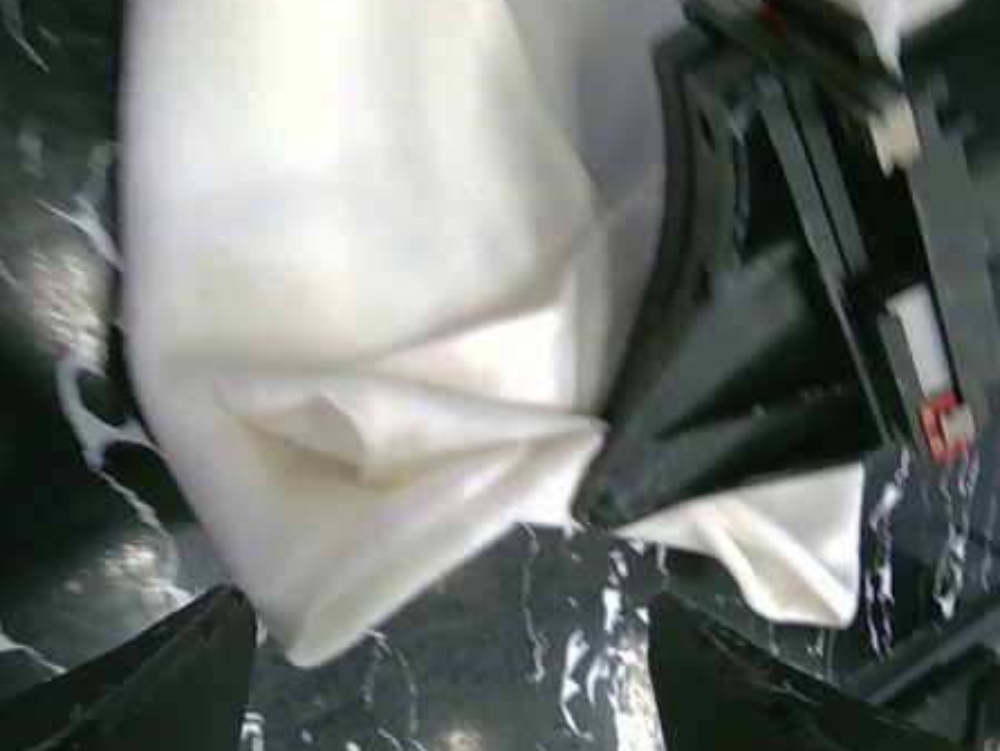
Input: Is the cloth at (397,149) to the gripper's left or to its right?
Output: left
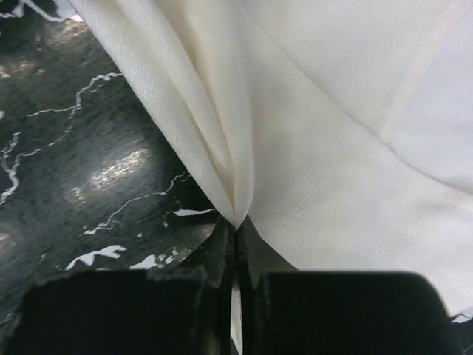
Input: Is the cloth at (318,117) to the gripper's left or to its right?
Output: right
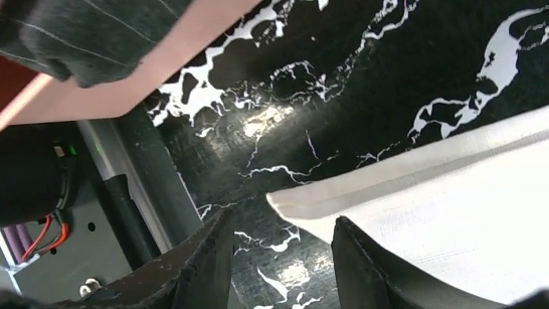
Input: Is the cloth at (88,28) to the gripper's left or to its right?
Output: left
